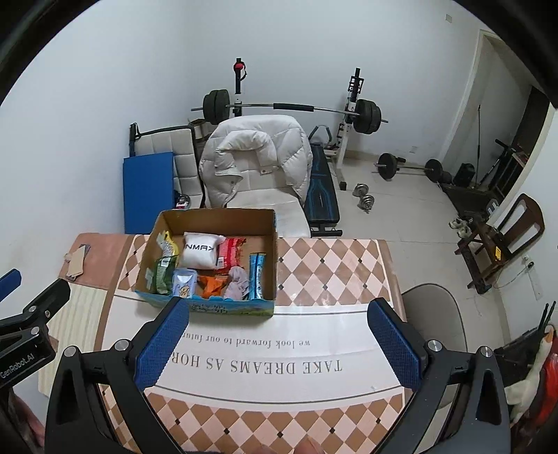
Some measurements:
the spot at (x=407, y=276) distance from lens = 133.6 cm
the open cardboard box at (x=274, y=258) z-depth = 49.2 cm
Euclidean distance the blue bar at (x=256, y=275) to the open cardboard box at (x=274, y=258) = 6.3 cm
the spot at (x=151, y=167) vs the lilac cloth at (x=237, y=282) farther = the spot at (x=151, y=167)
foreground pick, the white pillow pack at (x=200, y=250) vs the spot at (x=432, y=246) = the white pillow pack at (x=200, y=250)
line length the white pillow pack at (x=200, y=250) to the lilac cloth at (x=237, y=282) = 12.7 cm
